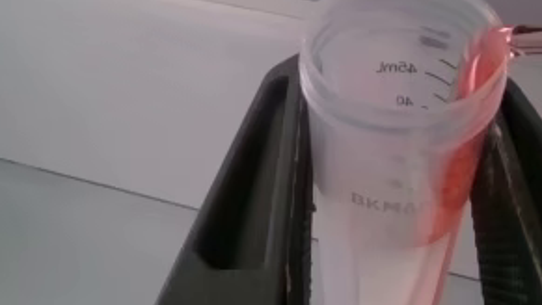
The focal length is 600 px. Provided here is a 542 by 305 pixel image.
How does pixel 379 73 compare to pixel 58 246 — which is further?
pixel 58 246

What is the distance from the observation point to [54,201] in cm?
122.3

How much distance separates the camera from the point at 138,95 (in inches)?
39.63

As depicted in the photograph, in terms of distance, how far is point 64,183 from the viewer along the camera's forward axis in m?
1.226

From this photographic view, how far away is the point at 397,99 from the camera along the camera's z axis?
0.118 m

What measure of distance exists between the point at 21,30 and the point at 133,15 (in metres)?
0.223

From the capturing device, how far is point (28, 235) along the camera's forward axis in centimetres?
121.9

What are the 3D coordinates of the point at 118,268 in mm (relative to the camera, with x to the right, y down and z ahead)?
(-279, 214, 1169)

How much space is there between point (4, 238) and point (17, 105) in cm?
27.6

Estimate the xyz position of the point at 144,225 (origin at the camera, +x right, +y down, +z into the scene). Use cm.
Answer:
(-23.4, 13.6, 117.5)

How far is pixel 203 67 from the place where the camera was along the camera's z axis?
3.009 ft

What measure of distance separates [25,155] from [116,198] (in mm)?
204

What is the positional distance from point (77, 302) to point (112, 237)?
131 millimetres

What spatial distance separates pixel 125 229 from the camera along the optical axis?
118.1 cm

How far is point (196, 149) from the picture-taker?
1.046m
